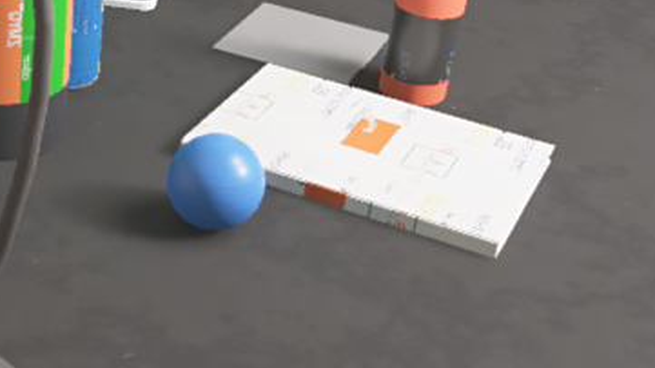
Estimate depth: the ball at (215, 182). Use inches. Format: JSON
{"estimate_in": 28.6}
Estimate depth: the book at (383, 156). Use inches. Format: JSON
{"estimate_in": 33.3}
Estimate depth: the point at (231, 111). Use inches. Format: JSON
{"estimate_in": 34.3}
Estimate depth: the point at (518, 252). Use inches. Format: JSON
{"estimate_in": 31.2}
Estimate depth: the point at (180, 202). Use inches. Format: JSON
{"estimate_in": 28.9}
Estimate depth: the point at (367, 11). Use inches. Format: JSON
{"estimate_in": 42.7}
